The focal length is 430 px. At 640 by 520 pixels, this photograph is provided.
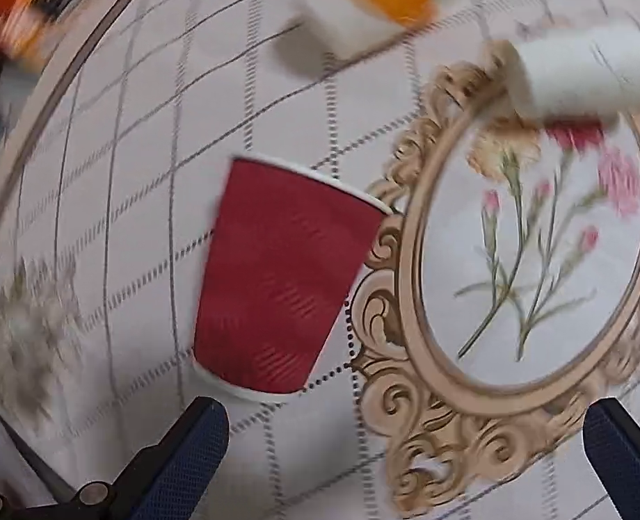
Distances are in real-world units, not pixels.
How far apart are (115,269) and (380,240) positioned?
0.177m

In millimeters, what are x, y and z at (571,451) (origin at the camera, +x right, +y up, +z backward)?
(149, -119, -211)

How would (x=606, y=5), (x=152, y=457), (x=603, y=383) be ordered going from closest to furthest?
1. (x=152, y=457)
2. (x=603, y=383)
3. (x=606, y=5)

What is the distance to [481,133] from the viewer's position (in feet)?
0.820

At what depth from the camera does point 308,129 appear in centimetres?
26.5

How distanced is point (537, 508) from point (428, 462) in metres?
0.080

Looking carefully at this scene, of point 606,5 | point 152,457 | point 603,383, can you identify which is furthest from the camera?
point 606,5

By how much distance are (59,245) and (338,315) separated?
8.49 inches

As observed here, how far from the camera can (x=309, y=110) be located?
26.7 centimetres

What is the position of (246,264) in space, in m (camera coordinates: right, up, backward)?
(-0.044, -0.002, -0.253)

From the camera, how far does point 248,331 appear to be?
0.247 meters

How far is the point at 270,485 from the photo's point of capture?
0.233m

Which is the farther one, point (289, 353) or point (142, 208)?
point (142, 208)

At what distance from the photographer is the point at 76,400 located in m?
0.260

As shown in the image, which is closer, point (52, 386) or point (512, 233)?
point (512, 233)

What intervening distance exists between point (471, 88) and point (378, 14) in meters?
0.079

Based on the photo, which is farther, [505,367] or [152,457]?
[505,367]

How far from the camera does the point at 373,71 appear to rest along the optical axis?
0.874 feet

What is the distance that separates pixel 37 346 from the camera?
0.271 metres

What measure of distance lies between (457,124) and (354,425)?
195 millimetres

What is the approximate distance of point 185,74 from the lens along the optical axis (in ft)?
0.941

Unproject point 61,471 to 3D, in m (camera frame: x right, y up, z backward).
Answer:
(-0.205, -0.152, -0.253)

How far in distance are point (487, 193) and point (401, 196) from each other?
0.052 metres
